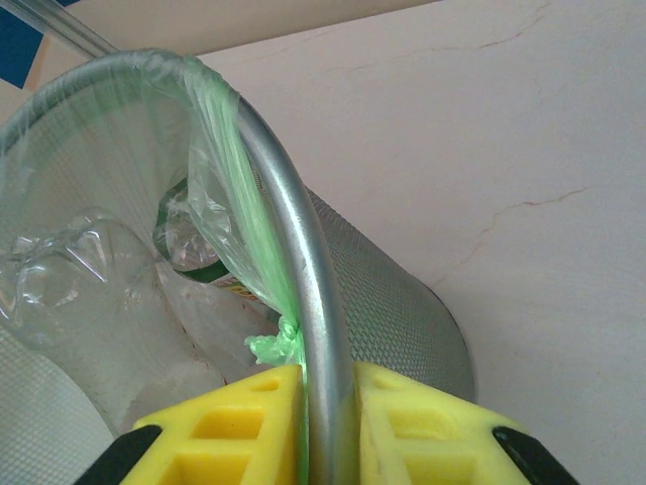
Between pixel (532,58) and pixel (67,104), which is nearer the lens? pixel (67,104)
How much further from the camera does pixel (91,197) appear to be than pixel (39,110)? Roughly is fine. 4 centimeters
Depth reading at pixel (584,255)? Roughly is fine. 30 centimeters
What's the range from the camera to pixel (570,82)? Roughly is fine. 34 centimeters
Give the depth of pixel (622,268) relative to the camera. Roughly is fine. 28 centimeters
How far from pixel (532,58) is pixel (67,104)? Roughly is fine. 37 centimeters
